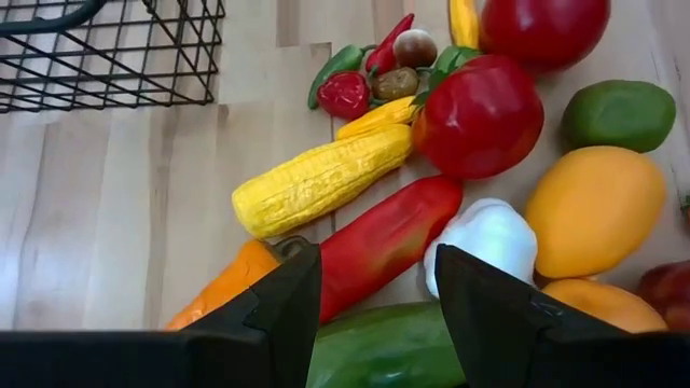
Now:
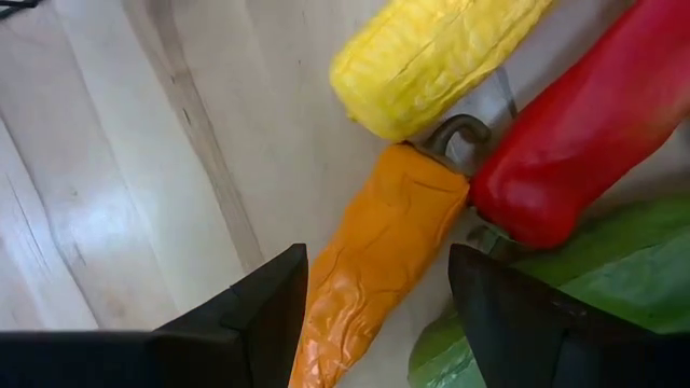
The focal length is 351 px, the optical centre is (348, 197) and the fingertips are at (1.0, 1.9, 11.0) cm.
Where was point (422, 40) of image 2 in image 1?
[275, 190]
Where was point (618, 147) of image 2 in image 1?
[358, 269]
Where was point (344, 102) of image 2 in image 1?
[234, 209]
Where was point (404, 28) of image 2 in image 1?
[270, 183]
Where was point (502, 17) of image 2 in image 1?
[317, 192]
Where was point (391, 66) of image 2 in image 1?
[258, 198]
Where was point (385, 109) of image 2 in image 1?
[249, 217]
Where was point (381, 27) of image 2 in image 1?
[261, 179]
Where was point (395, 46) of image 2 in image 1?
[262, 190]
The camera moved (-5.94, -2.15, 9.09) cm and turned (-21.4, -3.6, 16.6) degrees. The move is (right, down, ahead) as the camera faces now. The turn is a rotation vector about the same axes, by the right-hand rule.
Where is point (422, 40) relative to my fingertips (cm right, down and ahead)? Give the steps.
In image 1: (275, 190)
Lens distortion: small
Corrected for the turn = (275, 190) rotated by (21.4, 3.6, -16.6) degrees = (275, 74)
Parallax in x = 275 - 422 = -147 px
Pixels from centre = 275 - 348 = -73 px
Depth = (focal length × move right - pixels from centre × move ahead) / parallax = (351 × (-5.94) - (-73) × 9.09) / (-147) = (-2084.94 - (-663.57)) / (-147) = -1421.37 / (-147) = 9.7 cm
Right of the camera = (x - centre x) × depth / focal length = (422 - 348) × 9.7 / 351 = 2.0 cm
Down from the camera = (y - centre y) × depth / focal length = (40 - 197) × 9.7 / 351 = -4.3 cm
Offset = (right, down, depth) - fingertips = (2.0, -4.3, 9.7) - (1.0, 1.9, 11.0) = (1.0, -6.2, -1.3) cm
Between the fingers? no
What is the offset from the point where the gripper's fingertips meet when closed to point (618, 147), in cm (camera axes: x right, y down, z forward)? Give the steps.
In image 1: (358, 269)
Lens distortion: small
Corrected for the turn = (358, 269) rotated by (21.4, 3.6, -16.6) degrees = (381, 129)
Parallax in x = 381 - 618 = -237 px
Pixels from centre = 381 - 348 = 33 px
Depth = (focal length × move right - pixels from centre × move ahead) / parallax = (351 × (-5.94) - 33 × 9.09) / (-237) = (-2084.94 - 299.97) / (-237) = -2384.91 / (-237) = 10.1 cm
Right of the camera = (x - centre x) × depth / focal length = (618 - 348) × 10.1 / 351 = 7.8 cm
Down from the camera = (y - centre y) × depth / focal length = (147 - 197) × 10.1 / 351 = -1.4 cm
Offset = (right, down, depth) - fingertips = (7.8, -1.4, 10.1) - (1.0, 1.9, 11.0) = (6.8, -3.3, -0.9) cm
Between the fingers? no
